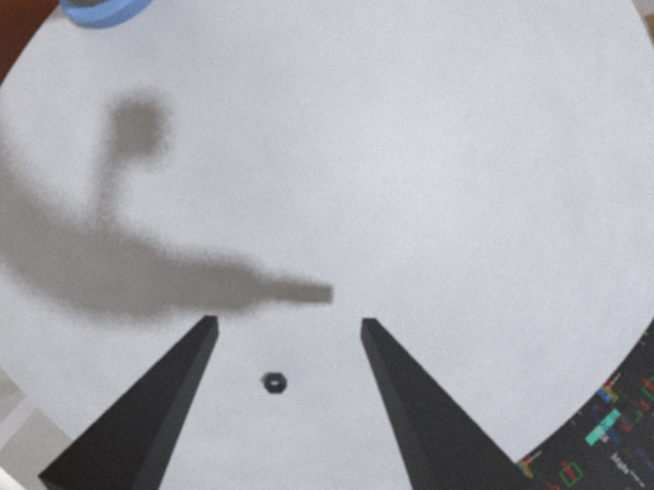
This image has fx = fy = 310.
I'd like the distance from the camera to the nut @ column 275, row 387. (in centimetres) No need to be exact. around 23 centimetres
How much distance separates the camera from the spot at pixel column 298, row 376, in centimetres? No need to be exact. around 23 centimetres
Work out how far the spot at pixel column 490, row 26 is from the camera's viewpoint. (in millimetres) around 172 millimetres
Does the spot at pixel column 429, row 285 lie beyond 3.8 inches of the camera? yep
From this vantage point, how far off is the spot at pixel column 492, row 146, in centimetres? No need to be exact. around 20 centimetres
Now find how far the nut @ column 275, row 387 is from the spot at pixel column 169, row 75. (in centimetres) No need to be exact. around 24 centimetres
